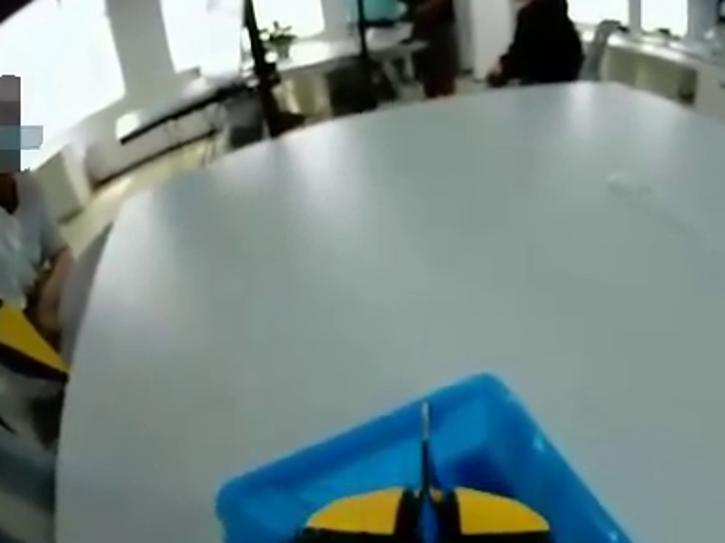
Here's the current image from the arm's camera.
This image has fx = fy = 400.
the container at x=532, y=435 camera distance	4.9 inches
depth excess of pixel x=630, y=190 over pixel x=701, y=379	7.3 inches
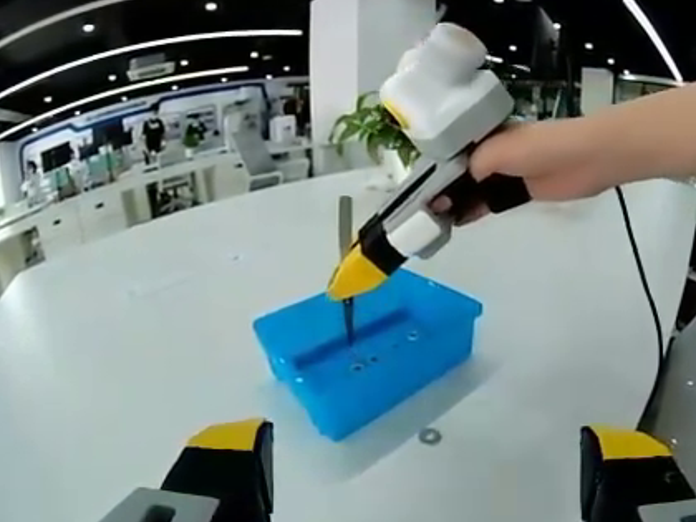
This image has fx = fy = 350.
the tweezers at x=347, y=219 camera distance	9.9 inches
depth excess of pixel x=542, y=50 over pixel x=449, y=121	45.2 inches
